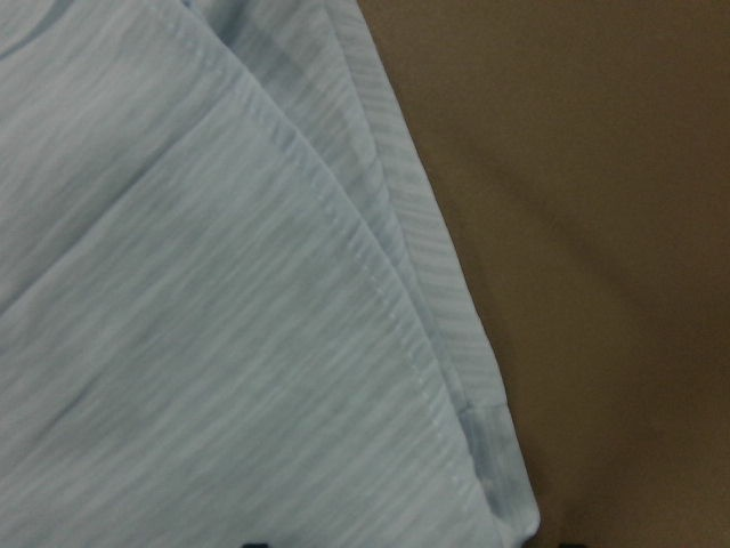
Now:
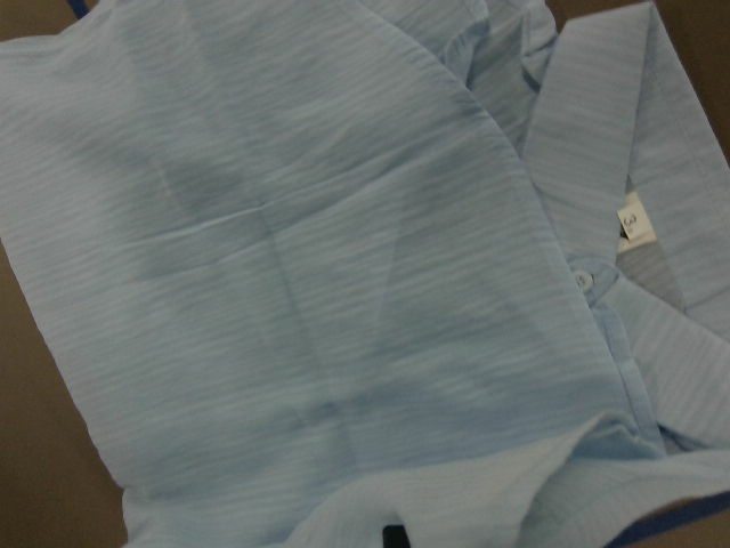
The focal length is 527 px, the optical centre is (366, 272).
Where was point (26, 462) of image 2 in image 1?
out of view
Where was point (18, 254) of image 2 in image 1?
out of view
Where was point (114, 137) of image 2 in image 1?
out of view
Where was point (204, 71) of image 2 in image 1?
out of view
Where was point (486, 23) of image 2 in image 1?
out of view
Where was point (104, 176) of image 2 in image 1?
out of view
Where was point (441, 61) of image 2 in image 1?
out of view
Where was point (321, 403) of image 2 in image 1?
out of view
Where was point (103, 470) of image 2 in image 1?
out of view
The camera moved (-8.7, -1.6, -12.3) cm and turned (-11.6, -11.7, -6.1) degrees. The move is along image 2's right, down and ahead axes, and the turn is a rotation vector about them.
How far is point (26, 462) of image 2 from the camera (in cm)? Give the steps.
In image 1: out of view, so can't triangulate
Estimated depth: about 37.5 cm
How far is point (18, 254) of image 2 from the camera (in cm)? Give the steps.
In image 1: out of view, so can't triangulate
Estimated depth: about 35.2 cm
